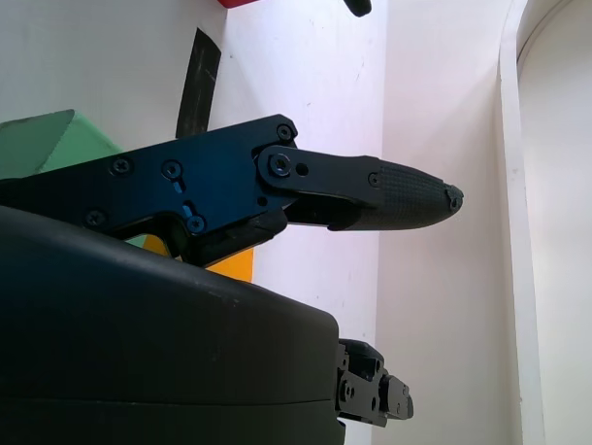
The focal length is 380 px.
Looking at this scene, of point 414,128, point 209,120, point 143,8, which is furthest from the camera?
point 414,128

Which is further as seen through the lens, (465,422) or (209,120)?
(465,422)

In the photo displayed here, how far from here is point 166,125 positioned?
0.235 metres

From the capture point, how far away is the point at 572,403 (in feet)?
2.186

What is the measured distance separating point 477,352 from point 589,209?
1.212ft

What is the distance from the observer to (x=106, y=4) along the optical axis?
19.9cm

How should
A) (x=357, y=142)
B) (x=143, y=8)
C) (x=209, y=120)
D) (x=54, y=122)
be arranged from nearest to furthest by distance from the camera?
(x=54, y=122)
(x=143, y=8)
(x=209, y=120)
(x=357, y=142)

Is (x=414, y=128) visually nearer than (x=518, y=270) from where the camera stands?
No

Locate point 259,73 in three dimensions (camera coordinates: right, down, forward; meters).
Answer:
(-0.032, -0.132, 0.338)

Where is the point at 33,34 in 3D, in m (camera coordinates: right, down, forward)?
(-0.113, -0.081, 0.166)

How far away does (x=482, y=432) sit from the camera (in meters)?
0.671

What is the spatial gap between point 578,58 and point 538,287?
1.757ft

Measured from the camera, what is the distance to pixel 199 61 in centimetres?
26.4

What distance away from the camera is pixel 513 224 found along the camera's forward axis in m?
0.672

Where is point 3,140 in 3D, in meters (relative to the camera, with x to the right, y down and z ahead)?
(-0.106, -0.030, 0.140)

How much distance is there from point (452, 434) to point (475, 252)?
1.123ft

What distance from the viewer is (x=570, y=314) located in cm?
70.7

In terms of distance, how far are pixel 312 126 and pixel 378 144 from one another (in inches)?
12.84

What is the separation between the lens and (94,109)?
7.50 inches

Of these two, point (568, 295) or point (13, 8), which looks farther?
point (568, 295)

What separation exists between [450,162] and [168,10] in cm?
70.1

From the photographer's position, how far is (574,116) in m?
0.811

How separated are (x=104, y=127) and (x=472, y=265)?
72.0 centimetres
